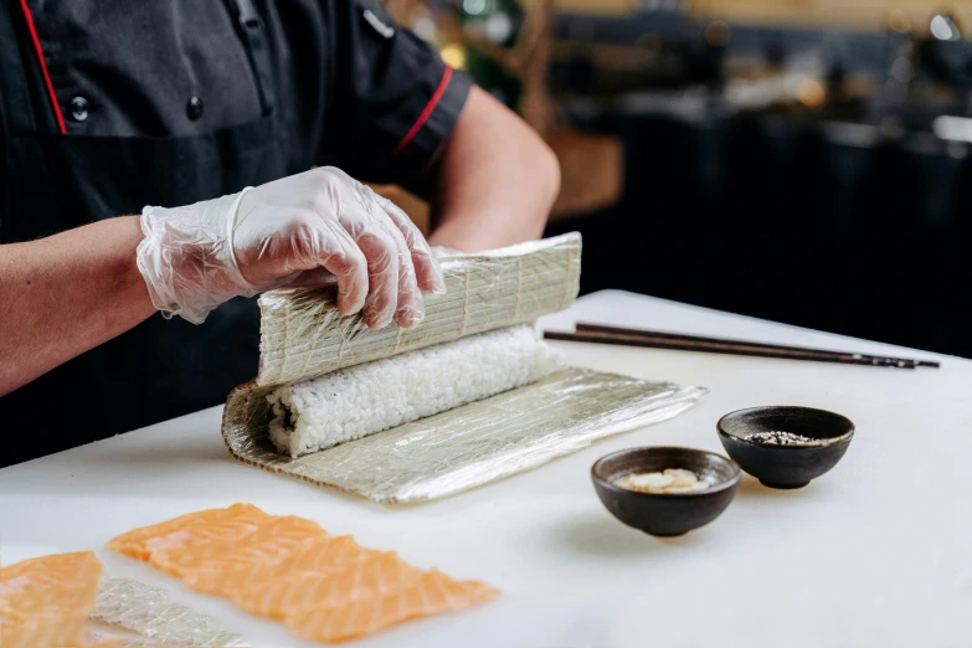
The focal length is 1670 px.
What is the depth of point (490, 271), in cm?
96.8
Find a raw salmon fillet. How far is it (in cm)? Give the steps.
Location: (298, 571)
Opposite edges: (116, 538), (492, 597)
Span in the image = sqrt((492 - 116)^2 + (597 - 538)^2) = 381 px
True span ≈ 17.6 cm
Depth = focal length * true span / span in the image = 1670 * 17.6 / 381 = 77.1 cm
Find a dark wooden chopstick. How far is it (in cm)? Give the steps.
Location: (726, 345)
Opposite edges: (544, 334), (935, 364)
Span in the image = sqrt((935 - 544)^2 + (364 - 334)^2) = 392 px
True span ≈ 25.5 cm
Depth = focal length * true span / span in the image = 1670 * 25.5 / 392 = 108.6 cm
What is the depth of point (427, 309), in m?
0.944
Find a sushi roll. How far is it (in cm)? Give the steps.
Location: (406, 387)
Opposite edges: (270, 427), (550, 348)
Span in the image = sqrt((550 - 270)^2 + (427 - 348)^2) = 291 px
True span ≈ 16.4 cm
Depth = focal length * true span / span in the image = 1670 * 16.4 / 291 = 94.1 cm
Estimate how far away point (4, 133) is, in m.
0.997
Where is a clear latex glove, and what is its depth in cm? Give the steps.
Location: (289, 248)
Opposite edges: (138, 248), (431, 251)
Span in the image = sqrt((431 - 138)^2 + (251 - 248)^2) = 293 px
True span ≈ 15.6 cm
Depth = focal length * true span / span in the image = 1670 * 15.6 / 293 = 88.9 cm
